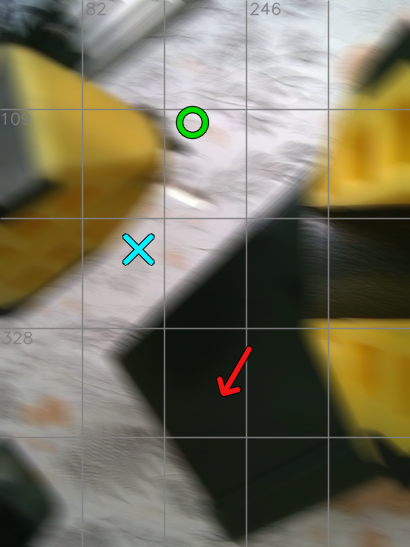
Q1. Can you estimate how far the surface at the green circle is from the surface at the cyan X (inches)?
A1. ~5.1 inches.

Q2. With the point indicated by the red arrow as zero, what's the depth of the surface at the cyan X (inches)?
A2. ~7.6 inches.

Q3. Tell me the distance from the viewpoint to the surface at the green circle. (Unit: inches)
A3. ~11.6 inches.

